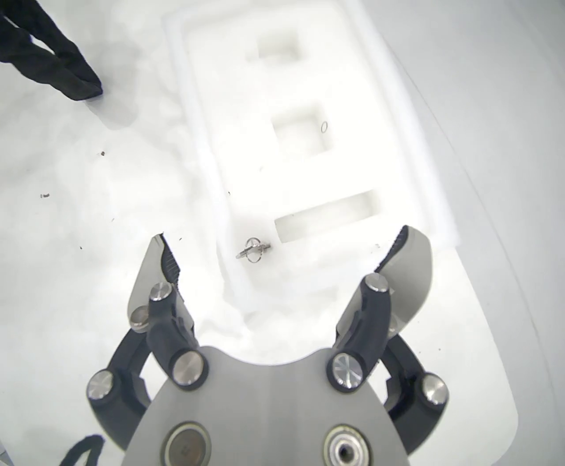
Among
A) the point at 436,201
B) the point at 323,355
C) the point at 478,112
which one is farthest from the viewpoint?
the point at 478,112

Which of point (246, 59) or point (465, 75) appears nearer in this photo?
point (246, 59)

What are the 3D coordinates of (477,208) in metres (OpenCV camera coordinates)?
(0.348, -0.033, 0.332)

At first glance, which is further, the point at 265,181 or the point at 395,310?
the point at 265,181

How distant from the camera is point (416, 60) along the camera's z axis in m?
0.35

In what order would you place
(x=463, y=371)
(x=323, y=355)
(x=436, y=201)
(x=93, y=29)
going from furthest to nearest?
(x=93, y=29)
(x=463, y=371)
(x=436, y=201)
(x=323, y=355)

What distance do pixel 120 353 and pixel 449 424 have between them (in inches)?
13.24

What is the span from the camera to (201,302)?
0.22m

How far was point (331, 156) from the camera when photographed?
19.6 cm

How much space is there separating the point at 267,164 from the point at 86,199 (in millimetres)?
205

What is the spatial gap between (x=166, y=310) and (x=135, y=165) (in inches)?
8.35

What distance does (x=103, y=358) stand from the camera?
0.22 m

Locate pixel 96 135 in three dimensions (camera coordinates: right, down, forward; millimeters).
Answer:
(-203, -105, 232)

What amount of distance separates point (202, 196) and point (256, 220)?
75 mm

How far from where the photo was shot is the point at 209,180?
7.53 inches

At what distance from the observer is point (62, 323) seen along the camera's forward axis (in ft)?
0.72

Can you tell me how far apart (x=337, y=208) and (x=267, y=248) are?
7.5 centimetres

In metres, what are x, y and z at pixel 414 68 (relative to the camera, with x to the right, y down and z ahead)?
(0.258, -0.289, 0.352)

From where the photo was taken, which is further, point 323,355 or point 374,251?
point 374,251

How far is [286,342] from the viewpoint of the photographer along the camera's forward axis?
0.22 meters

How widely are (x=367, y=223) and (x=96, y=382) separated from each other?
7.89 inches

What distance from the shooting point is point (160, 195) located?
22.7 centimetres

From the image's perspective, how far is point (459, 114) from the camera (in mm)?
345
